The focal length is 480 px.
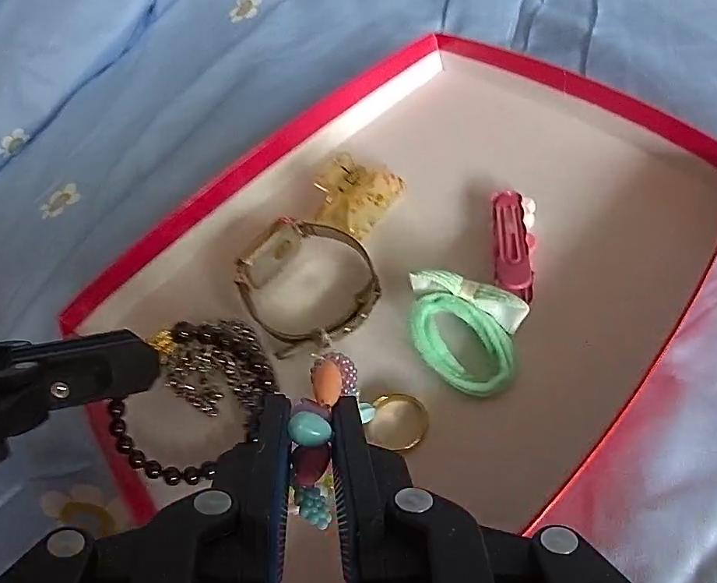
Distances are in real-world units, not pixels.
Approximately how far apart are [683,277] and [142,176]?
36.0cm

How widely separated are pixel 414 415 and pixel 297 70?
12.52 inches

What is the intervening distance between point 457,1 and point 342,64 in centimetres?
12.2

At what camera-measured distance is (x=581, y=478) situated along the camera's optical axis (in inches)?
5.40

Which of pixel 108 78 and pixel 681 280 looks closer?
pixel 681 280

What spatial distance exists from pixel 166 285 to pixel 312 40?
0.295 meters

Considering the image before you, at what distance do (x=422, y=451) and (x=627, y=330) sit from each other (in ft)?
0.299

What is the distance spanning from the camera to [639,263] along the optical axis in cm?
17.9

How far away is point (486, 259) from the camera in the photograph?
0.200m

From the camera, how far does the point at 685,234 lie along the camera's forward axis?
0.179 meters

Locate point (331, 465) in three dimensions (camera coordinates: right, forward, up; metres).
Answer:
(-0.006, 0.108, -0.041)

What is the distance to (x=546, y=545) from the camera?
0.068 metres

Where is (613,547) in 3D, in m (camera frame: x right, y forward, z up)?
(0.082, 0.119, -0.079)

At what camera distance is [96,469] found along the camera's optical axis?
183 mm

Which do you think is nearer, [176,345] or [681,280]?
[681,280]

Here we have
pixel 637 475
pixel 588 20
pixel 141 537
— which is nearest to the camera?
pixel 141 537

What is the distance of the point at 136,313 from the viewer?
0.763 feet

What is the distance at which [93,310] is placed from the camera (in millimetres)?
220

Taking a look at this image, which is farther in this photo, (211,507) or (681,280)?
(681,280)

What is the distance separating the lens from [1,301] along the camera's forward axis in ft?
0.991

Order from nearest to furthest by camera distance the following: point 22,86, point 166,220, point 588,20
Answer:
point 166,220
point 588,20
point 22,86

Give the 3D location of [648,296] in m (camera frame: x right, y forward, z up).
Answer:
(0.118, 0.169, -0.002)

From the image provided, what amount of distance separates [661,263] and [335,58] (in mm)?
307
